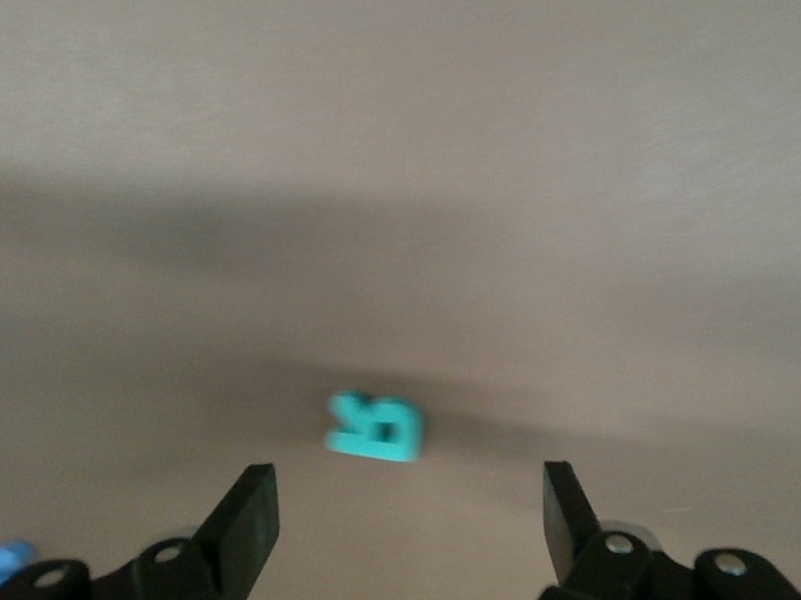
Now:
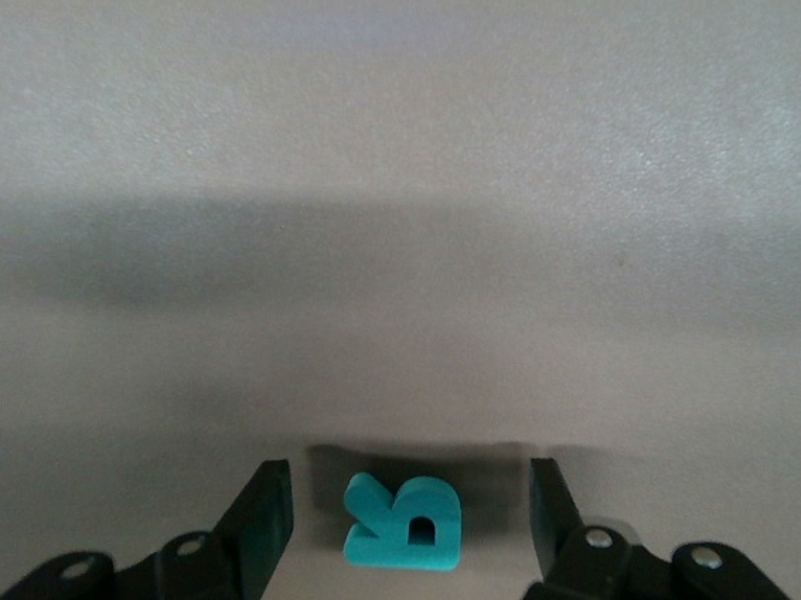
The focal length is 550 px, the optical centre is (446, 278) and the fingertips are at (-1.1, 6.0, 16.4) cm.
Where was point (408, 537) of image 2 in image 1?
[379, 435]
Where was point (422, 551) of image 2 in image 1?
[390, 447]
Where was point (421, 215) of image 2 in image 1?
[415, 215]
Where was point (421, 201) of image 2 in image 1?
[413, 202]
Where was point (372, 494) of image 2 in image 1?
[352, 405]
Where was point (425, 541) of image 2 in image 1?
[392, 435]
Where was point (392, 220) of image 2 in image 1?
[387, 217]
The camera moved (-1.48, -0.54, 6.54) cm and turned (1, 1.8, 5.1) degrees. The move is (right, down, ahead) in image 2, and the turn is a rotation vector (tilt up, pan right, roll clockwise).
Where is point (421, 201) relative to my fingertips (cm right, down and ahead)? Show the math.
Same point in image 1: (413, 202)
Lens distortion: small
With the camera's turn undone = (413, 202) rotated by (-1, -1.8, -5.1) degrees = (390, 216)
Disparity in x = 390 - 421 = -31 px
Pixels from centre = 390 - 446 = -56 px
Depth = (focal length * move right - pixels from centre * move ahead) / disparity = (550 * (-1.48) - (-56) * 6.54) / (-31) = (-814 - (-366.24)) / (-31) = -447.76 / (-31) = 14.4 cm
Right of the camera = (x - centre x) * depth / focal length = (421 - 446) * 14.4 / 550 = -0.7 cm
Down from the camera = (y - centre y) * depth / focal length = (201 - 278) * 14.4 / 550 = -2.0 cm
Offset = (right, down, depth) - fingertips = (-0.7, -2.0, 14.4) - (-1.1, 6.0, 16.4) = (0.4, -8.0, -2.0) cm
If I closed now, would that point be between the fingertips? no
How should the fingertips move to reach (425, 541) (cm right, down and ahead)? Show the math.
Same point in image 1: (392, 435)
Lens distortion: small
With the camera's turn undone = (392, 435) rotated by (-1, -1.8, -5.1) degrees = (389, 451)
Disparity in y = 451 - 541 = -90 px
Pixels from centre = 451 - 278 = 173 px
Depth = (focal length * move down - pixels from centre * move ahead) / disparity = (550 * (-0.54) - 173 * 6.54) / (-90) = (-297 - 1131.42) / (-90) = -1428.42 / (-90) = 15.9 cm
Right of the camera = (x - centre x) * depth / focal length = (425 - 446) * 15.9 / 550 = -0.6 cm
Down from the camera = (y - centre y) * depth / focal length = (541 - 278) * 15.9 / 550 = 7.6 cm
Offset = (right, down, depth) - fingertips = (-0.6, 7.6, 15.9) - (-1.1, 6.0, 16.4) = (0.5, 1.6, -0.5) cm
If I closed now, would that point be between the fingertips? maybe
